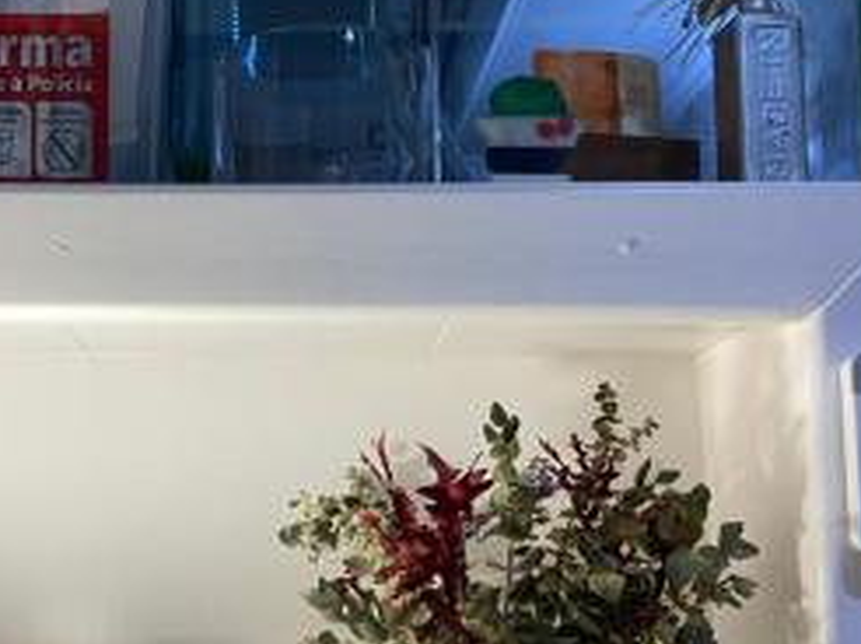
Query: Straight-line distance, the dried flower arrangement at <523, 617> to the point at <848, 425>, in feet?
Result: 1.0 feet
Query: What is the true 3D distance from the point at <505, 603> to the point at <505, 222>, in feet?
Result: 1.0 feet
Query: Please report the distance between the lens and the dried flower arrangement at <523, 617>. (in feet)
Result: 4.5 feet
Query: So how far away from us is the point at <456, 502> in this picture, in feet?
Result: 4.6 feet
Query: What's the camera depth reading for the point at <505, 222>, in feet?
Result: 4.6 feet
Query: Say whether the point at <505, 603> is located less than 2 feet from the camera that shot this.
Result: no
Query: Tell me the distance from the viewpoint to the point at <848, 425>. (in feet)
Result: 4.5 feet
